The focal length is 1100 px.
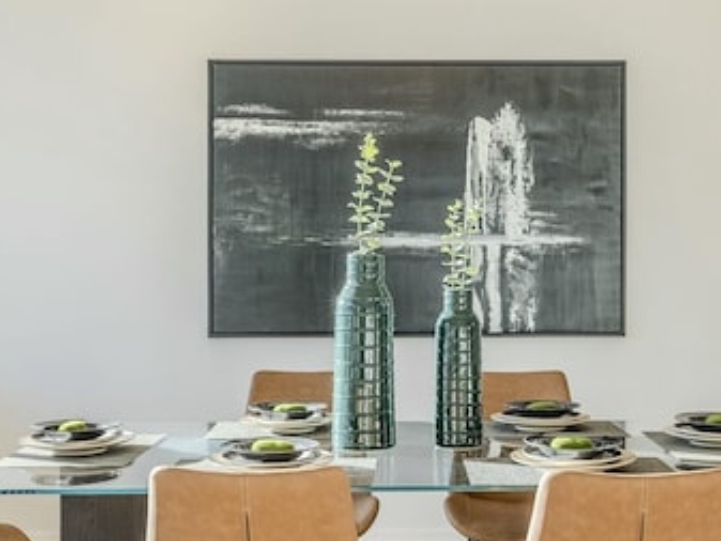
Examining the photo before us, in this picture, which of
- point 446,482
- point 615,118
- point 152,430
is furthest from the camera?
point 615,118

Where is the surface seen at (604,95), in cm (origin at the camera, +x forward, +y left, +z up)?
(435, -97, 70)

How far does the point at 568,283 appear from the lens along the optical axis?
4364 millimetres

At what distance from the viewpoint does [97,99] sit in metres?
4.44

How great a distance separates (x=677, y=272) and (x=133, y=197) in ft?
7.22

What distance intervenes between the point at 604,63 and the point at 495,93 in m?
0.45

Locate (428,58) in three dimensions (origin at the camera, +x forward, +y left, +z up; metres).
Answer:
(4.39, -0.27, 0.85)

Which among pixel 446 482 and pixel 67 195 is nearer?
pixel 446 482

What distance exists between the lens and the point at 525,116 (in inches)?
172

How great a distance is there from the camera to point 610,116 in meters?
4.35

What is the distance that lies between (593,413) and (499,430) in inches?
62.2

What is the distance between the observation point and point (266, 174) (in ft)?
14.4

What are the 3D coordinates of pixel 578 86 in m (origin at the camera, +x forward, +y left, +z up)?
(4.35, -0.87, 0.73)

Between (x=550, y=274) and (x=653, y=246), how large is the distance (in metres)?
0.44

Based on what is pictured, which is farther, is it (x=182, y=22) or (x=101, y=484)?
(x=182, y=22)

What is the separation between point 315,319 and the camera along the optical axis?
4399 millimetres

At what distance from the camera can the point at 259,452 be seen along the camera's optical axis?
2.41 meters

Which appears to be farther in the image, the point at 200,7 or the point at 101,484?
the point at 200,7

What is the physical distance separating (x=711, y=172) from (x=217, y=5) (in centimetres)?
209

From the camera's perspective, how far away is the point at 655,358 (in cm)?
439

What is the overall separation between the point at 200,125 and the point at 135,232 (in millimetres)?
497

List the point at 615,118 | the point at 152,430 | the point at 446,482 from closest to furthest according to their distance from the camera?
1. the point at 446,482
2. the point at 152,430
3. the point at 615,118

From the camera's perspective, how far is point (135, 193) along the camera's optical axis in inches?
175
